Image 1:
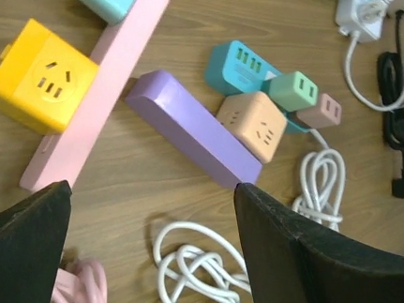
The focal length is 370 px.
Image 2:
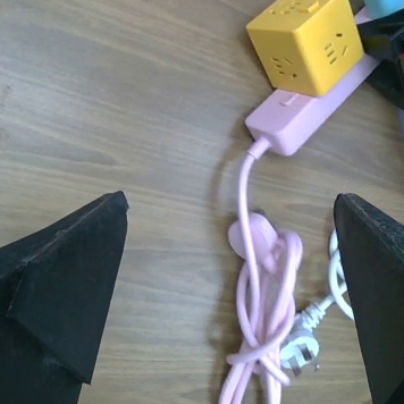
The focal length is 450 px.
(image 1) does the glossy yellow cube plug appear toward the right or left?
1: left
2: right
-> 1
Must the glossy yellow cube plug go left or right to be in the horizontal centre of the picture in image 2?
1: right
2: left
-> 2
